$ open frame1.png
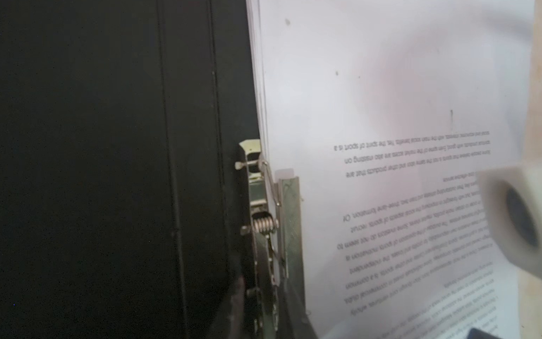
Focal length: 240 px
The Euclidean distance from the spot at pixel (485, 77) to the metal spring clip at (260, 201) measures 0.19 m.
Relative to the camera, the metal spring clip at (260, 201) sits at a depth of 0.09 m.
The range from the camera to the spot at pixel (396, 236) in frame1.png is 0.13 m.
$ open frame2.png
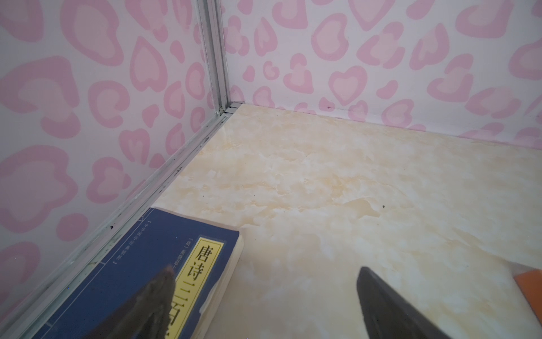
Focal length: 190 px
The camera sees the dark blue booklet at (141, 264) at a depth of 0.18 m.
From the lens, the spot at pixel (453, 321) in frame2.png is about 0.16 m away.
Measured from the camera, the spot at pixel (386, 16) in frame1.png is 0.13 m away.
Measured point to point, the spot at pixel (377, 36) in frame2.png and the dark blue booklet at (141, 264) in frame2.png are 0.47 m apart.
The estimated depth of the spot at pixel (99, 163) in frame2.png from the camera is 0.26 m.
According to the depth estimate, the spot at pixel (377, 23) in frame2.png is 0.33 m from the camera.
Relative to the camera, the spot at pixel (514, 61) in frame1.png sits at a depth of 0.20 m.
